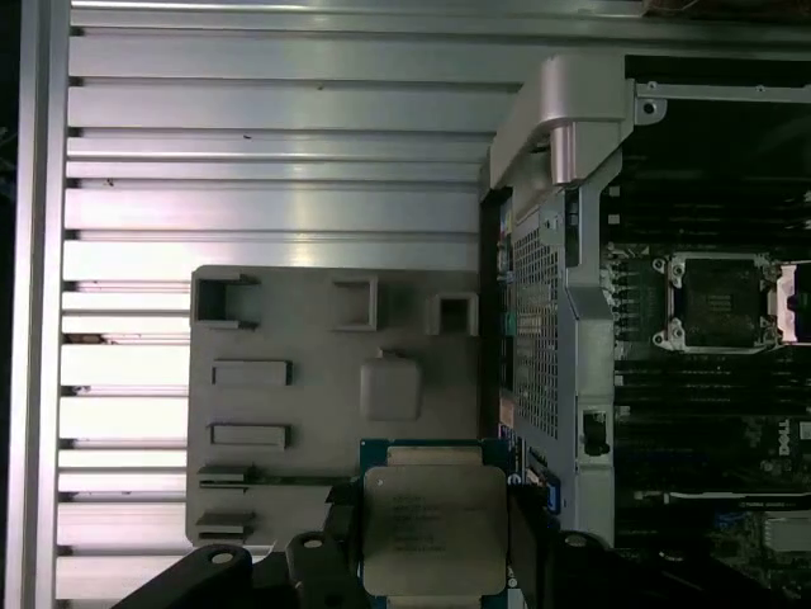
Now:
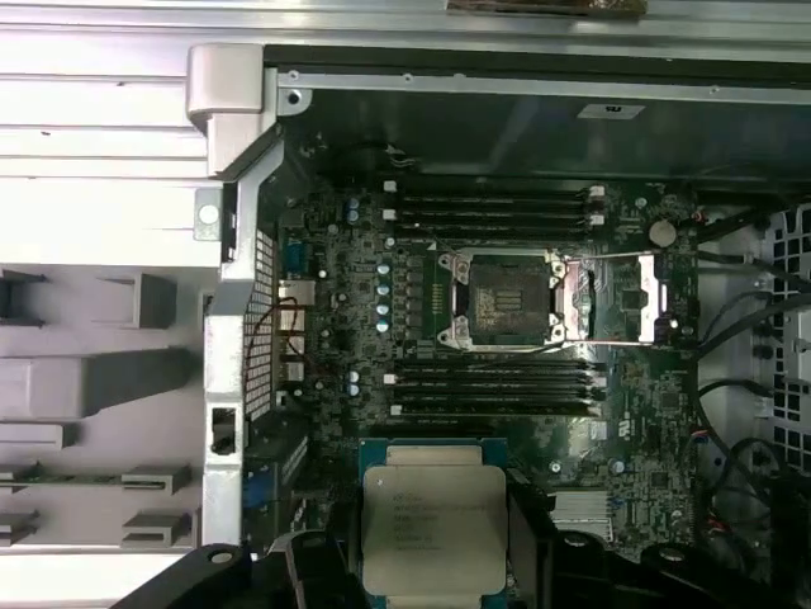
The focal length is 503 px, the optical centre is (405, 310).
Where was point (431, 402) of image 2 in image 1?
[647, 403]
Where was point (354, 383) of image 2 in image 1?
hidden
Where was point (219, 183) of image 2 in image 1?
[563, 189]
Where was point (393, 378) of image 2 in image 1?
[621, 380]
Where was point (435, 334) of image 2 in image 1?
[650, 336]
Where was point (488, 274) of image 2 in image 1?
[700, 278]
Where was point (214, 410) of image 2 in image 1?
[585, 412]
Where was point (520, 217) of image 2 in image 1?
[729, 222]
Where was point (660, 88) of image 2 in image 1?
out of view
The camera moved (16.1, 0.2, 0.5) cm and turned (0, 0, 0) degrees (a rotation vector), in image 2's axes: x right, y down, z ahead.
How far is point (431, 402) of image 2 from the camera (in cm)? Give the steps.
Match in image 1: (647, 403)
Lens distortion: small
Without the rotation = (647, 403) rotated by (0, 0, 0) degrees = (647, 403)
Parallax in x = 647 - 431 = 216 px
Pixels from centre = 647 - 405 = 242 px
Depth = (focal length * move right - pixels from centre * move ahead) / parallax = (503 * 16.1 - 242 * 0.5) / 216 = (8098.3 - 121) / 216 = 7977.3 / 216 = 36.9 cm
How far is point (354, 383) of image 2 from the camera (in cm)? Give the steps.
Match in image 1: hidden, so can't triangulate
Estimated depth ≈ 36.2 cm
